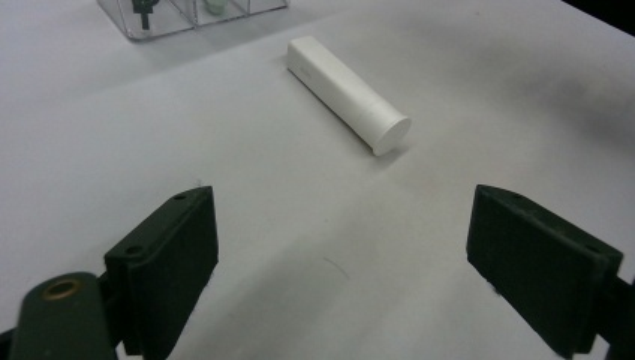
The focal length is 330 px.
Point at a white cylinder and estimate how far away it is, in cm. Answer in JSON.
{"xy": [379, 123], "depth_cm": 17.0}
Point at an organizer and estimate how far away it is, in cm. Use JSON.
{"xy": [149, 18], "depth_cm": 19.4}
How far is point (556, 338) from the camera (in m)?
0.069
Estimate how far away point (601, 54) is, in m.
0.330
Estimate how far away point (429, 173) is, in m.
0.187
